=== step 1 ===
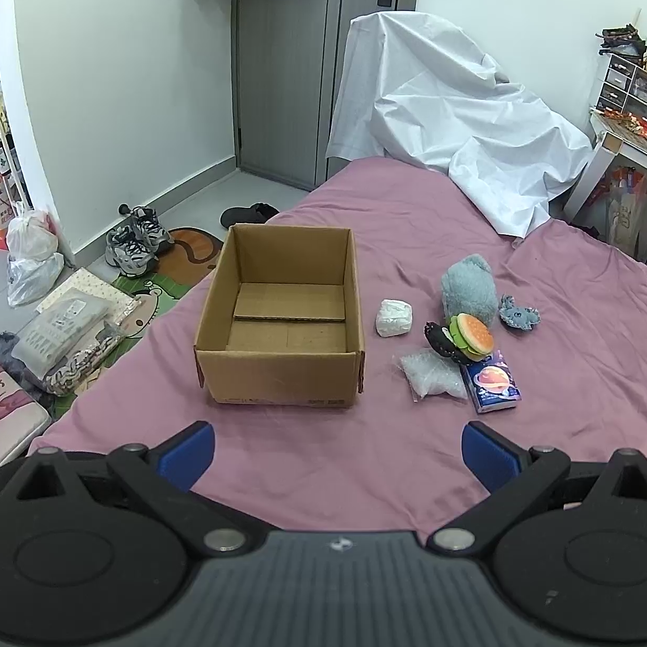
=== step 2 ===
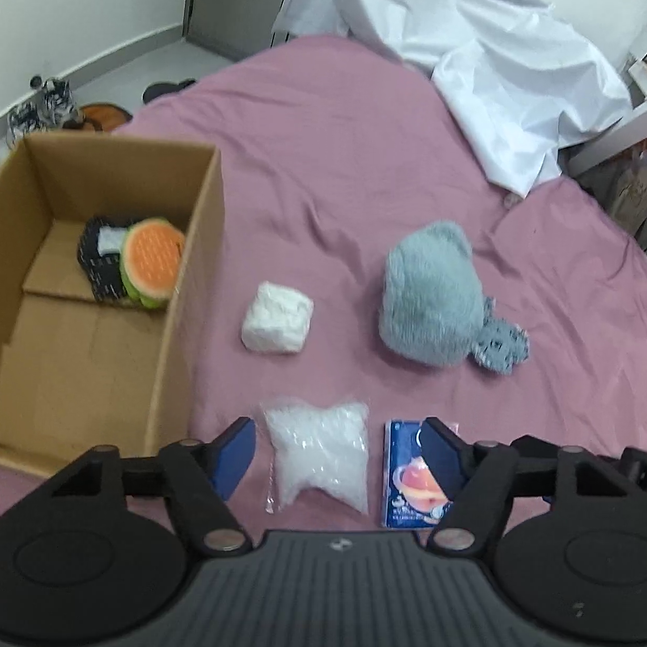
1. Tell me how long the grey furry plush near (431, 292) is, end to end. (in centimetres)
10.1 cm.
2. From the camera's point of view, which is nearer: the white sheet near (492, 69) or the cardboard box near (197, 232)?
The cardboard box.
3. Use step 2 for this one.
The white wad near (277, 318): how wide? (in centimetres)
4.3 cm.
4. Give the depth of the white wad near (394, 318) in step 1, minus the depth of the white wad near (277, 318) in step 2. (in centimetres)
21.1 cm.
